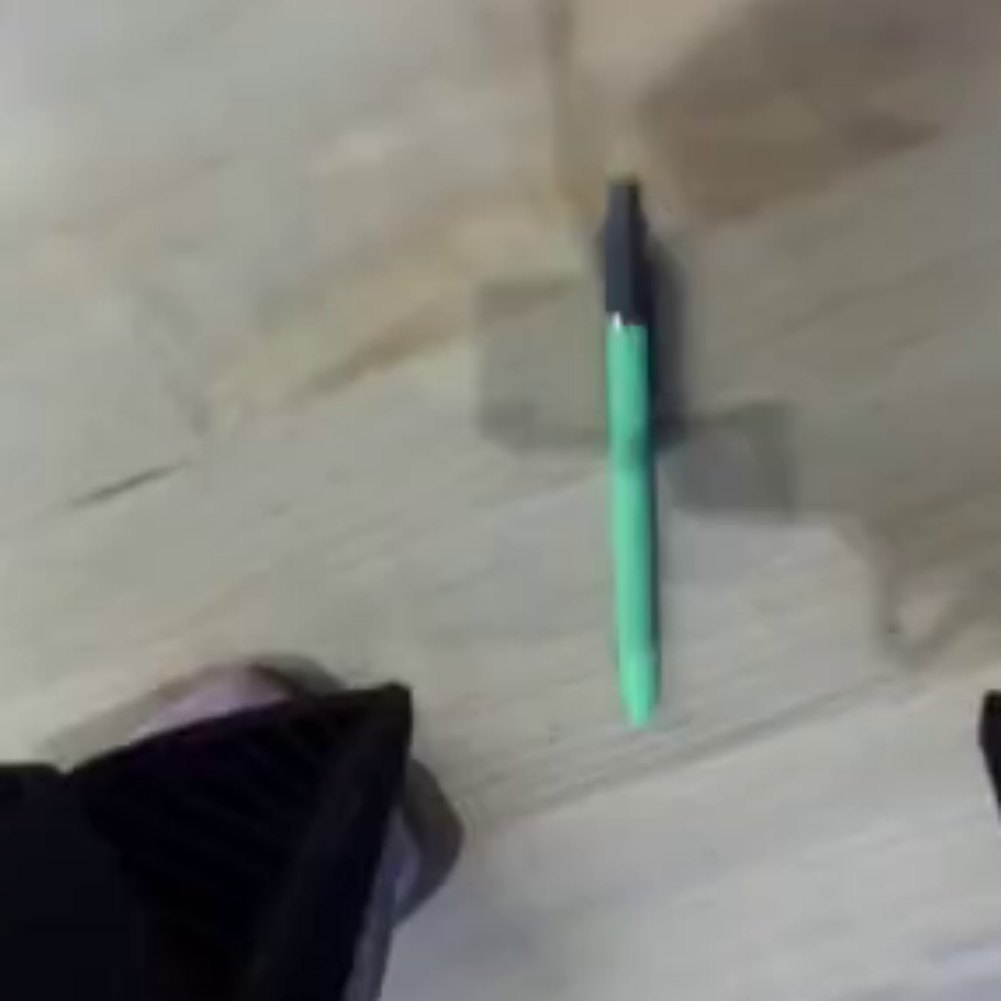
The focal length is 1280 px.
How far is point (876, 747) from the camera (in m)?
0.364
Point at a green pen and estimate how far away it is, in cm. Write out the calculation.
Pixel: (628, 285)
Edge pixels: (624, 180), (635, 726)
Apparent span = √((635 − 624)² + (726 − 180)²) = 546 px
True span ≈ 14.8 cm
Depth = focal length × true span / apparent span = 1280 × 14.8 / 546 = 34.7 cm
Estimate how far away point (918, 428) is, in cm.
32.9
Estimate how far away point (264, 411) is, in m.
0.343
